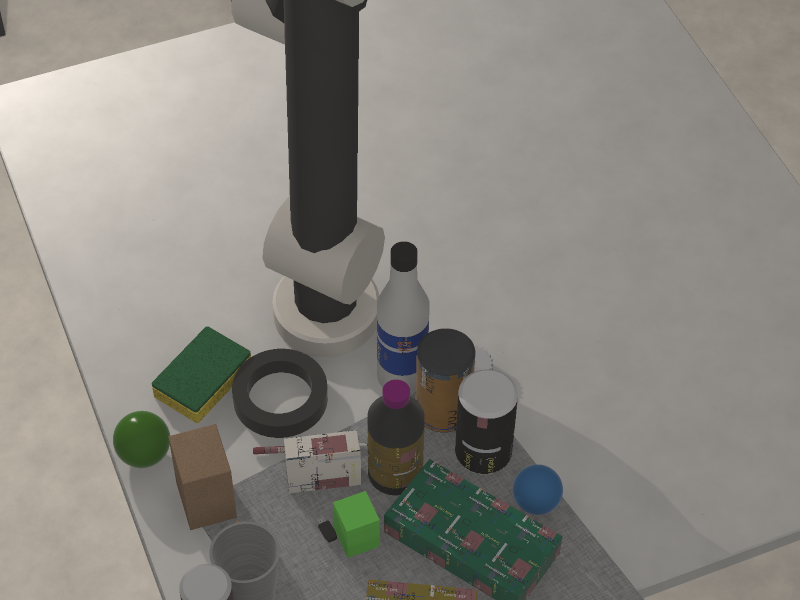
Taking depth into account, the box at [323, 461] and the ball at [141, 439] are 0.21 m apart.
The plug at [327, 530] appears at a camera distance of 1.98 m.
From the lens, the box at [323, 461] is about 1.98 m away.
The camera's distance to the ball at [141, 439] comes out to 1.99 m.
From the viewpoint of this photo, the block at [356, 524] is 1.93 m away.
